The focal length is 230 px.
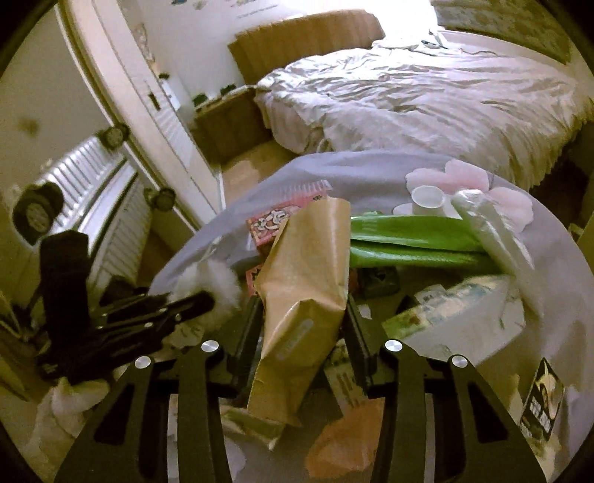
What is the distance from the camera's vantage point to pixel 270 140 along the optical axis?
5.876ft

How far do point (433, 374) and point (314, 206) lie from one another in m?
0.114

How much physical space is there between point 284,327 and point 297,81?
168.4 cm

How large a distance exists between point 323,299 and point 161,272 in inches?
11.16

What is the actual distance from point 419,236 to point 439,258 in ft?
0.086

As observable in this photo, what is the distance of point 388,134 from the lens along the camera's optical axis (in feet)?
1.447

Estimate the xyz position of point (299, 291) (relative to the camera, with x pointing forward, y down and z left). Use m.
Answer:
(0.109, 0.021, -0.001)

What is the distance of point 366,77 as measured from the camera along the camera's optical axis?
1027mm

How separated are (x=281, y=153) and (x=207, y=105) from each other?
84.7cm

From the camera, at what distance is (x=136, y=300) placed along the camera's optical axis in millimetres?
189

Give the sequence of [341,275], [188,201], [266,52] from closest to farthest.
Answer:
[341,275], [188,201], [266,52]

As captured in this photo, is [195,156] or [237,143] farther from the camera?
[237,143]

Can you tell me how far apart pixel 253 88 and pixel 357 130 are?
1.499 m

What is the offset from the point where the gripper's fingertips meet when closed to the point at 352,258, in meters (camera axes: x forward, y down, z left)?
(0.045, -0.028, -0.040)

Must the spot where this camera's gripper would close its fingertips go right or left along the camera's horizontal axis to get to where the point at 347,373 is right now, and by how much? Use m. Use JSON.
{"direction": "right", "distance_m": 0.026}

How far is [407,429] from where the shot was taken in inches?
1.63

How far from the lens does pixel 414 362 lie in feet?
0.222

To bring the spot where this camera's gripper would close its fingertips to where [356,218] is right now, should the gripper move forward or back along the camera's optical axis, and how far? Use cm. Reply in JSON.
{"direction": "forward", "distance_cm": 6.7}

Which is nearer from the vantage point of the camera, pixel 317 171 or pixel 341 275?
pixel 341 275

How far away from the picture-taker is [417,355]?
7.1cm

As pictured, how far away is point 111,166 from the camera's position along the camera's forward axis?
37.4cm

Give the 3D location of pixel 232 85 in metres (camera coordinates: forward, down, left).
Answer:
(1.641, -1.471, 0.594)

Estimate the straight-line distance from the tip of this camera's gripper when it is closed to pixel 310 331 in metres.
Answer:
0.030

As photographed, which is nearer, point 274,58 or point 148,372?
point 148,372

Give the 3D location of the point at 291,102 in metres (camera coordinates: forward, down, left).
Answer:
(1.026, -0.756, 0.032)

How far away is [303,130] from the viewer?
958 mm

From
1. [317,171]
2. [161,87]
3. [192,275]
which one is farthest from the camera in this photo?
[161,87]
